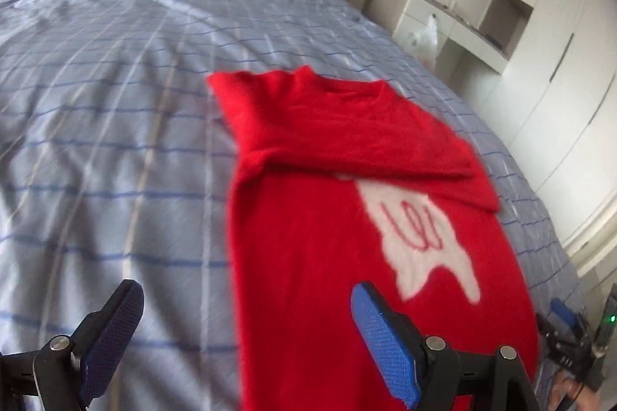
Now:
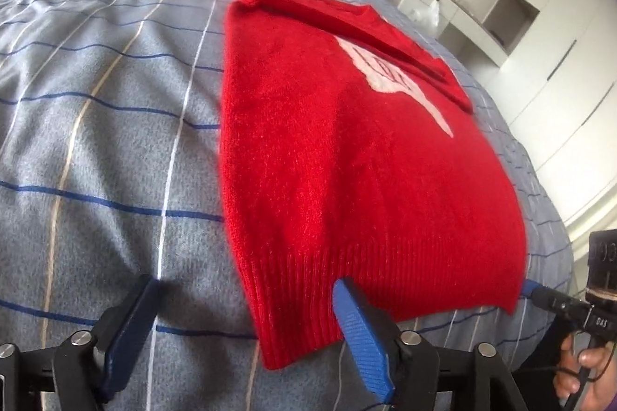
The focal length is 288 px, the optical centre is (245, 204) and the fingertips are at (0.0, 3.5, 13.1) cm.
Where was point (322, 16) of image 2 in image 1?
[343, 164]
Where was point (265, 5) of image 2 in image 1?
[273, 164]
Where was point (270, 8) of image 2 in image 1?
[279, 166]
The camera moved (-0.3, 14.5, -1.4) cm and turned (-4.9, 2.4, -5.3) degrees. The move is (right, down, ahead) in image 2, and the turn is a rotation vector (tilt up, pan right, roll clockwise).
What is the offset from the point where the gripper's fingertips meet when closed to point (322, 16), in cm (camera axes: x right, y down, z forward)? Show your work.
In image 1: (343, 164)
Lens distortion: too large to triangulate
Depth ~ 24.1 cm
Right of the camera ~ 7.9 cm
Down from the camera ~ -19.3 cm
Offset = (right, down, depth) - fingertips = (7.9, -19.3, 24.1) - (0.0, 3.5, 13.1) = (7.9, -22.8, 11.0) cm
Between the fingers? no
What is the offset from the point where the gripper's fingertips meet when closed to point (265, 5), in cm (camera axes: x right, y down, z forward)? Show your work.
In image 1: (273, 164)
Lens distortion: too large to triangulate
Depth ~ 22.9 cm
Right of the camera ~ 1.9 cm
Down from the camera ~ -19.3 cm
Offset = (right, down, depth) - fingertips = (1.9, -19.3, 22.9) - (0.0, 3.5, 13.1) = (1.9, -22.8, 9.8) cm
Between the fingers? no
